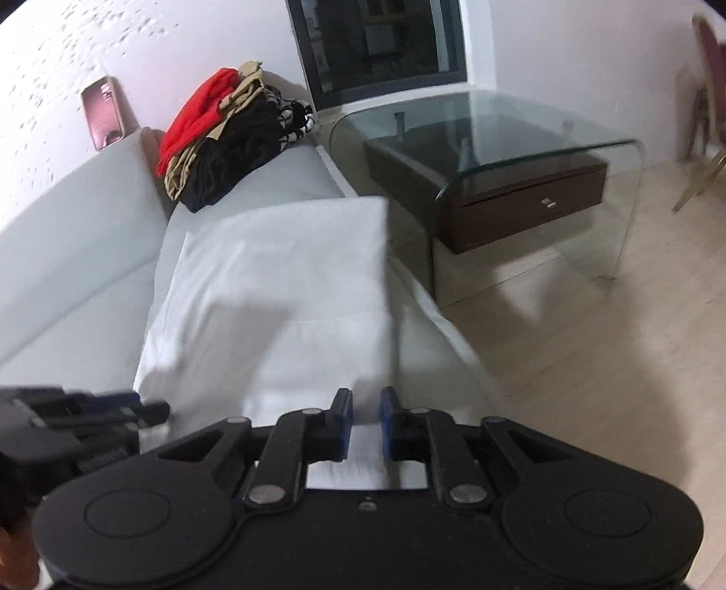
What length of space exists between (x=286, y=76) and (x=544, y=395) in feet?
2.633

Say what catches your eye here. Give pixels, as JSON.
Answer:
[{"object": "white folded garment", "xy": [289, 282]}]

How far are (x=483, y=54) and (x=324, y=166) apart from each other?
713mm

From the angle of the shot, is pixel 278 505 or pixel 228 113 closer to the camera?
pixel 278 505

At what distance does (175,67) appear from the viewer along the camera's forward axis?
50.5 centimetres

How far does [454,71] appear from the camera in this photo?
0.786m

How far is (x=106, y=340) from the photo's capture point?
0.370 m

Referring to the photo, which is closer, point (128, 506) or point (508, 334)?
point (128, 506)

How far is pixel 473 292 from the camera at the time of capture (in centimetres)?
75.5

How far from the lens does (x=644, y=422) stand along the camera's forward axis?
16.82 inches

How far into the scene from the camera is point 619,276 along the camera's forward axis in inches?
27.02

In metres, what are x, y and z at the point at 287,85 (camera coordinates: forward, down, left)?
(0.615, -0.442, 0.160)

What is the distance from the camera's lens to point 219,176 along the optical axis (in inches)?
16.26

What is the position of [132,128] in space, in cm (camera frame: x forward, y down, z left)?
(53.7, -35.5, 48.1)

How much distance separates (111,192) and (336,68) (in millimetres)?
551

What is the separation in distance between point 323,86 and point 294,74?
3.78 inches

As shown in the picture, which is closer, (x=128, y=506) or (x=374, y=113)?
(x=128, y=506)

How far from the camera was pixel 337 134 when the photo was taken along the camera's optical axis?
2.267 feet
